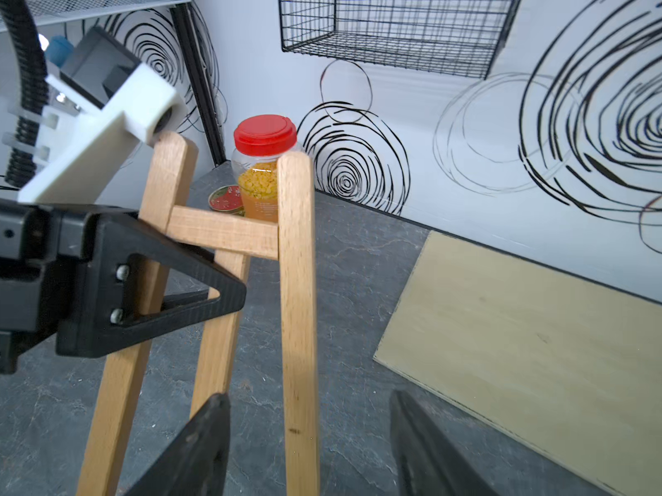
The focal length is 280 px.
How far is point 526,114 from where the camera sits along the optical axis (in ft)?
1.50

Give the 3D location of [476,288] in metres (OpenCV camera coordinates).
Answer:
(0.241, 0.063, 0.484)

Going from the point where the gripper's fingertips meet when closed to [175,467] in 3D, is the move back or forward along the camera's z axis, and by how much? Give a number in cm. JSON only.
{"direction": "back", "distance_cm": 3.5}

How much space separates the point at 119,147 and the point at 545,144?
56.5 cm

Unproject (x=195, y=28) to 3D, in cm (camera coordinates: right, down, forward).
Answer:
(-33.4, -50.3, 65.6)

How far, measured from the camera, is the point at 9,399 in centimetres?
34.8

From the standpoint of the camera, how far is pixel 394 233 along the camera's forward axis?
23.14 inches

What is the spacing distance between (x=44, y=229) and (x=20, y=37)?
0.08 m

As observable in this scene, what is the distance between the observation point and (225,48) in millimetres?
665

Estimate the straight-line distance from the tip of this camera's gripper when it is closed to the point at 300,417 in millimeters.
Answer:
59

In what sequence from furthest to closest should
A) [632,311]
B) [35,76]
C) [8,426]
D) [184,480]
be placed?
[632,311], [8,426], [35,76], [184,480]

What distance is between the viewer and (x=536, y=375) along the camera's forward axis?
1.267ft

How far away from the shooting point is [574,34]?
0.38 meters

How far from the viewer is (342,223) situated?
61.0cm

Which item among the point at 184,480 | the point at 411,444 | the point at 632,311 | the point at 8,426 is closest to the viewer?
the point at 184,480

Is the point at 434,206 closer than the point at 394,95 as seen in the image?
No

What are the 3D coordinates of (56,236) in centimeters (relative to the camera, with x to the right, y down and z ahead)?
(-11.7, -0.4, 11.0)

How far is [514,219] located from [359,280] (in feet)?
1.02

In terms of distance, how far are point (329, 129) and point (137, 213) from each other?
0.56 metres

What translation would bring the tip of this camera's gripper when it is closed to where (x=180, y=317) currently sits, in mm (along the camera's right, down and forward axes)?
(-76, -15, 51)

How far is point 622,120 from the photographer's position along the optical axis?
410 mm

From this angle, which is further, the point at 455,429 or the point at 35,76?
the point at 455,429

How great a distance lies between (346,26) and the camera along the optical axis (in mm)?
487

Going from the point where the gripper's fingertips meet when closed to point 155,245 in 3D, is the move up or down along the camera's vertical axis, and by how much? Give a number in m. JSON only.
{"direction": "up", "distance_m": 0.051}

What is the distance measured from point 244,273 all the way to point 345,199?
0.58m

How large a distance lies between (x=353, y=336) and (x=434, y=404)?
0.426 feet

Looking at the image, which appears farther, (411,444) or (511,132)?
(511,132)
